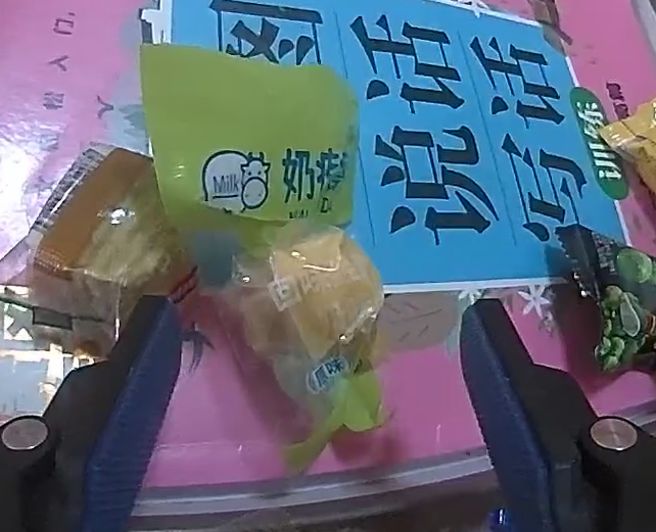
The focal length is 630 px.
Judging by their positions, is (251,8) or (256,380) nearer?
(256,380)

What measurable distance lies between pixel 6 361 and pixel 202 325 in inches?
1.91

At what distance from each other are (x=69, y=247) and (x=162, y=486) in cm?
5.8

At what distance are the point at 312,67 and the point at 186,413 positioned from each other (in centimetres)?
8.9

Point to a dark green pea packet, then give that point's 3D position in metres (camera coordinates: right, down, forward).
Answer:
[647, 307], at (0.097, 0.016, 0.176)

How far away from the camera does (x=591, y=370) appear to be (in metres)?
0.192

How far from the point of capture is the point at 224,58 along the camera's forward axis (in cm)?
12.3

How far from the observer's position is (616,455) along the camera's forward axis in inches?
2.95

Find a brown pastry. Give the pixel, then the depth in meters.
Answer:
(95, 236), 0.123 meters

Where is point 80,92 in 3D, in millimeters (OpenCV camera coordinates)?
(-68, -46, 159)

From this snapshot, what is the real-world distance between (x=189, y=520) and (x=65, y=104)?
4.36 inches

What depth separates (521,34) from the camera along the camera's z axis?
239 millimetres

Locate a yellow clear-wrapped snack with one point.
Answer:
[325,297]

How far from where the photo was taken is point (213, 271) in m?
0.135

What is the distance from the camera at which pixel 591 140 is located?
0.232 meters

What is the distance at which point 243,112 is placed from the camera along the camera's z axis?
12.4cm

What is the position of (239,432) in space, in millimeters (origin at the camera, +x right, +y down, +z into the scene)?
(-21, 40, 147)

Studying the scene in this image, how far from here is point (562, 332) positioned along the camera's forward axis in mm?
193

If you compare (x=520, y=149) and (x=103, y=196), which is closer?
(x=103, y=196)

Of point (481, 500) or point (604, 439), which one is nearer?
point (604, 439)

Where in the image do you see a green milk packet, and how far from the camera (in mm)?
[248, 134], 124 mm
